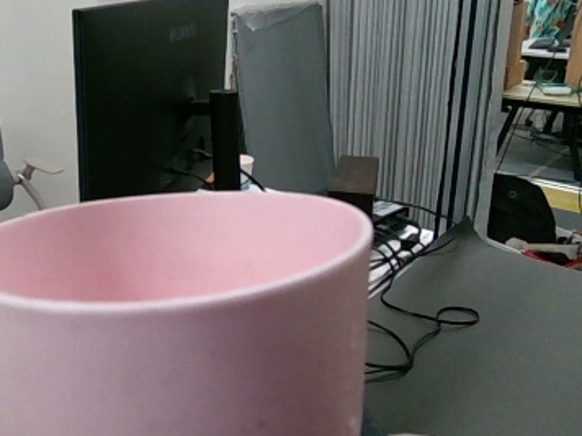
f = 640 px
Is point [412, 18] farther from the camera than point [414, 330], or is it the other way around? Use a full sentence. When point [412, 18] and point [414, 330] are compared by camera distance, the farther is point [412, 18].
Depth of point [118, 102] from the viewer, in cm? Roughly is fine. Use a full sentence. The distance from the camera to point [118, 102] is 73 cm.
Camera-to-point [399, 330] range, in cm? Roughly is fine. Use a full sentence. The depth of point [399, 330] is 94 cm.
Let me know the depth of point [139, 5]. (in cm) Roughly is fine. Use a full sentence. From where the picture was taken, point [139, 5] is about 75 cm away.
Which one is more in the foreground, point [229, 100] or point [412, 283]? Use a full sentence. Between point [229, 100] and point [412, 283], the lens is nearest to point [229, 100].
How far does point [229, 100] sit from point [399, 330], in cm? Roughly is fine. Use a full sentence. Point [399, 330] and point [229, 100] sit about 41 cm from each other.
